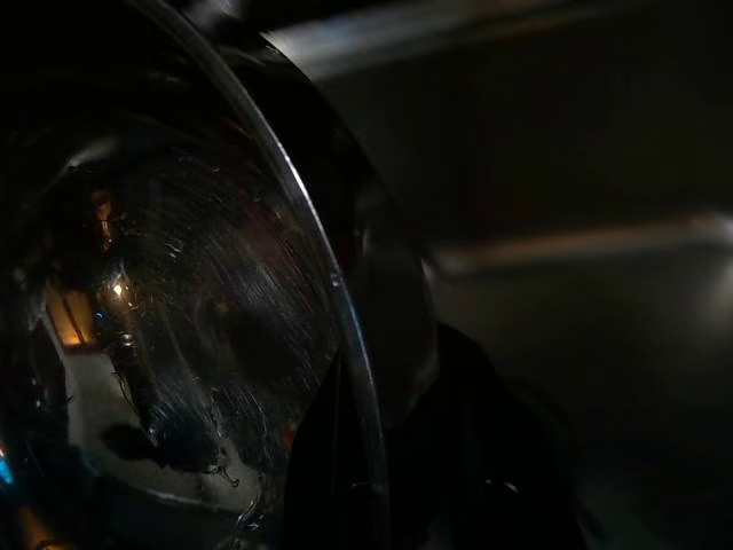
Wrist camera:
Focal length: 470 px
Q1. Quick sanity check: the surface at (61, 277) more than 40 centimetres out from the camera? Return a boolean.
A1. False

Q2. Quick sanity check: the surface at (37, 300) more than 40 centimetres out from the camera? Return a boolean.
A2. False

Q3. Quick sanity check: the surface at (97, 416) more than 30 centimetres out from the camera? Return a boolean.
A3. False

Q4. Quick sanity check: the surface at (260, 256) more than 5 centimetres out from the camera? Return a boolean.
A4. True

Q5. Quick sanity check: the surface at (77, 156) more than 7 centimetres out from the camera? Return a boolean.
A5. True

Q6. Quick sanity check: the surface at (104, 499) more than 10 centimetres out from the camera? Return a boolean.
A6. True

